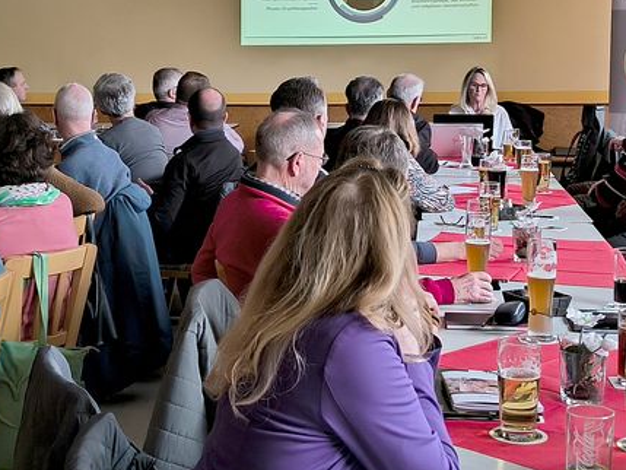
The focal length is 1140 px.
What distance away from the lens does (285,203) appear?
3335 mm

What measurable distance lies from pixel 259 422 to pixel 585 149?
21.3 ft

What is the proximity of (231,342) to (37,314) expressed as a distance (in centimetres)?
177

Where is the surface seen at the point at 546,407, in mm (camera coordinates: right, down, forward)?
(468, 348, 2332)

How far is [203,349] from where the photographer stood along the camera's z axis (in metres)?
2.44

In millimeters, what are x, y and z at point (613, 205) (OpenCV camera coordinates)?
(1541, -155, 5964)

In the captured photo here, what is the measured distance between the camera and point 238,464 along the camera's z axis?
6.07 feet

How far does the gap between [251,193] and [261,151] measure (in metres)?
0.16

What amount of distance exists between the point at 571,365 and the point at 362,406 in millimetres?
646

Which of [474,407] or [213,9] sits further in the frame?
[213,9]

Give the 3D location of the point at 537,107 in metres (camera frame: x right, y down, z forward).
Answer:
(2.02, -1.15, 10.41)

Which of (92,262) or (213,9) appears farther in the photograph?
(213,9)

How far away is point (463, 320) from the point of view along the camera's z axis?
3.00m

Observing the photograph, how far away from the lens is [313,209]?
1.93m

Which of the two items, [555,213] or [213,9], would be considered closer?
[555,213]

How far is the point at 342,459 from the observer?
1828mm

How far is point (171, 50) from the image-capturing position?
34.9 feet

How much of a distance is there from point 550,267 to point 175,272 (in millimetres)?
3054

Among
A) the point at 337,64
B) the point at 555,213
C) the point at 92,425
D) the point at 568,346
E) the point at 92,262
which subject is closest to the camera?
the point at 92,425

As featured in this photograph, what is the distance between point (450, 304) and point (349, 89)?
11.2ft

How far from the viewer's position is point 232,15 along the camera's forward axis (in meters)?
10.6

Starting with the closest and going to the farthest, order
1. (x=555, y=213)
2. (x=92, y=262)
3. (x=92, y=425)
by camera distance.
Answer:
(x=92, y=425) → (x=92, y=262) → (x=555, y=213)

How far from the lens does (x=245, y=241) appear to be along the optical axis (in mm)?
3350
